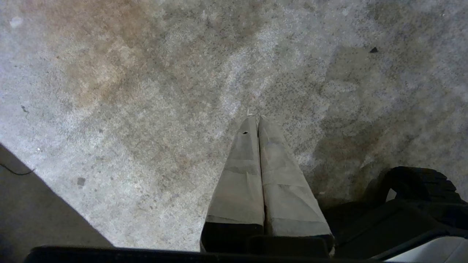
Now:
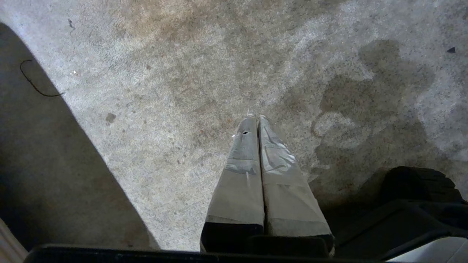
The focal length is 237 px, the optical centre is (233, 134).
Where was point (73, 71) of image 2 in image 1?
[37, 149]
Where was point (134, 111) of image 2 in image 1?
[99, 171]
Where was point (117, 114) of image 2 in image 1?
[86, 177]
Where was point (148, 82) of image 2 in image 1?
[104, 143]
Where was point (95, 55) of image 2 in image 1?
[53, 130]
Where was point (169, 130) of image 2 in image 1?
[135, 181]
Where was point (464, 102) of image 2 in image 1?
[403, 94]
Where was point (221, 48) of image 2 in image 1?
[159, 99]
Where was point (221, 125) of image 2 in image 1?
[179, 167]
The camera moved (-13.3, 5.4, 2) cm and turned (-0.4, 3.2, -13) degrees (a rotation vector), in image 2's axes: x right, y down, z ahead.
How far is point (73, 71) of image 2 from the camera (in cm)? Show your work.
Match in image 1: (37, 149)
Lens distortion: small
Without the rotation = (37, 149) rotated by (0.4, -3.2, 13) degrees = (16, 100)
Shift in x = 16 − 73 = -57 px
Pixels from centre = 16 − 233 = -217 px
Depth = (focal length × move right − pixels from centre × move ahead) / shift = (237 × (-13.3) − (-217) × 2) / (-57) = (-3152.1 − (-434)) / (-57) = -2718.1 / (-57) = 47.7 cm
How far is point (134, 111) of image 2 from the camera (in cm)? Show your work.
Match in image 1: (99, 171)
Lens distortion: small
Without the rotation = (99, 171) rotated by (0.4, -3.2, 13) degrees = (76, 137)
Shift in x = 76 − 134 = -58 px
Pixels from centre = 76 − 233 = -157 px
Depth = (focal length × move right − pixels from centre × move ahead) / shift = (237 × (-13.3) − (-157) × 2) / (-58) = (-3152.1 − (-314)) / (-58) = -2838.1 / (-58) = 48.9 cm
